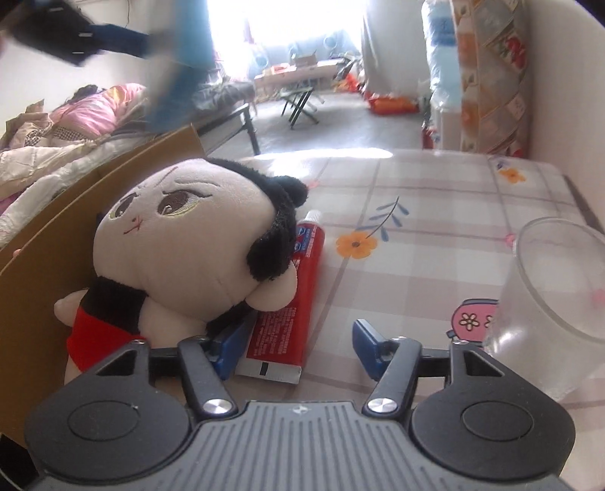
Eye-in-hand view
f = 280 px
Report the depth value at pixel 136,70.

Around 2238 mm.

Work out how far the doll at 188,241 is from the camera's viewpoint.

About 132 mm.

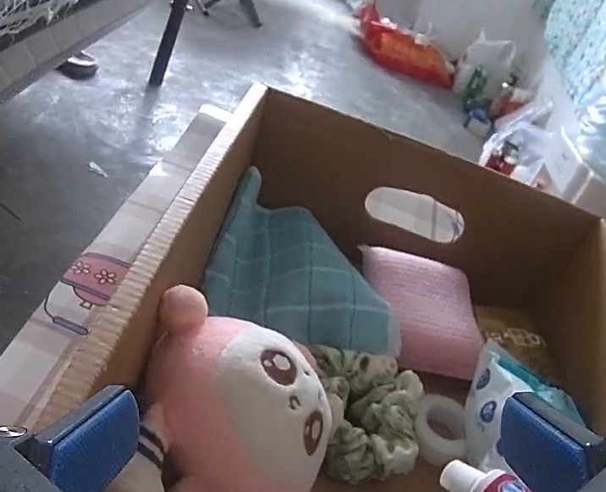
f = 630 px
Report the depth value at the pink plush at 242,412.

Around 242 mm.

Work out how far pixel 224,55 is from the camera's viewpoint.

About 1868 mm.

